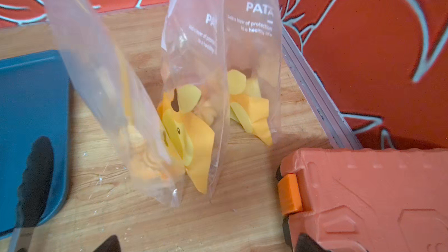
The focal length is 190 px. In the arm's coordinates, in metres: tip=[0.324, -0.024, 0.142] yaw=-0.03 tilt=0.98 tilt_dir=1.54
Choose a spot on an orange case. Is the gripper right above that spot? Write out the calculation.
Orange case: pixel (398, 220)
Going straight down, the gripper lands at: (210, 249)
Gap right in the picture ≈ 0.166 m
Gap up in the picture ≈ 0.021 m
Picture right, in the arm's axes = (cos(yaw), sin(yaw)) = (cos(-0.03), sin(-0.03)) = (1.000, -0.030)
Picture up, in the arm's axes = (-sin(yaw), cos(yaw)) = (0.030, 1.000)
Move = gap right * picture right + gap up * picture up = 0.166 * (1.000, -0.030) + 0.021 * (0.030, 1.000) = (0.167, 0.016) m
Goal = tip + move = (0.324, -0.024) + (0.167, 0.016) = (0.491, -0.008) m
Length of the move = sqrt(0.167^2 + 0.016^2) = 0.168 m
Lined up (within 0.02 m)? 0.168 >= 0.02, so no
